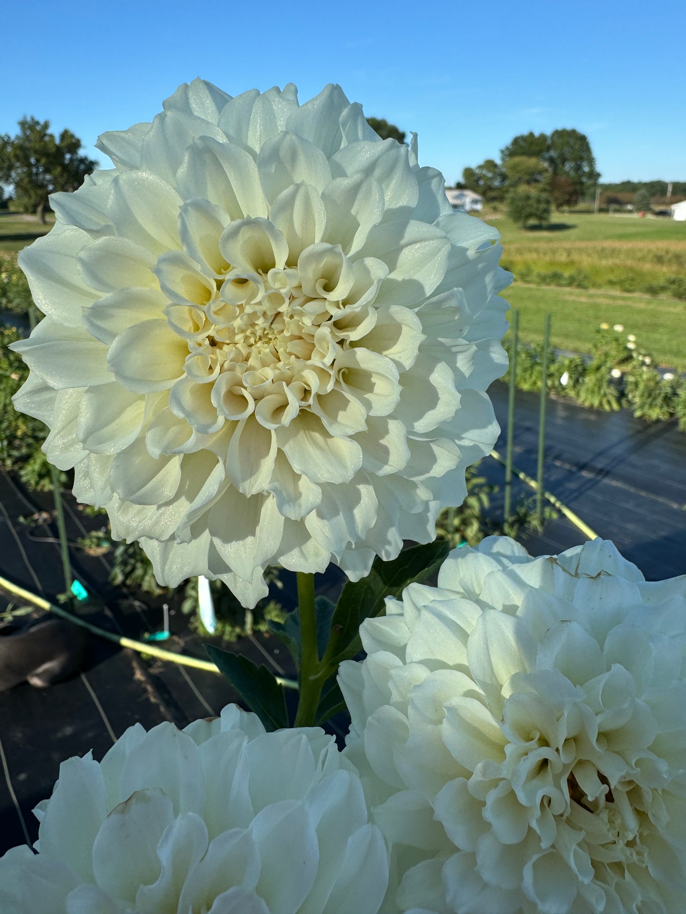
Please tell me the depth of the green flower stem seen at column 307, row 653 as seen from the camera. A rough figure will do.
18 inches.
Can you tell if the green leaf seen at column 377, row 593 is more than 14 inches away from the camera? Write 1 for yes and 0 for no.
1
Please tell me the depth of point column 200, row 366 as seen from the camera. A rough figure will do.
15 inches.
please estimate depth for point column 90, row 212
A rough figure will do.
15 inches.
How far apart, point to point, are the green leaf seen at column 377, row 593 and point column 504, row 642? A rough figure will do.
4 inches.
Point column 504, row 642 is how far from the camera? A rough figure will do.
14 inches.
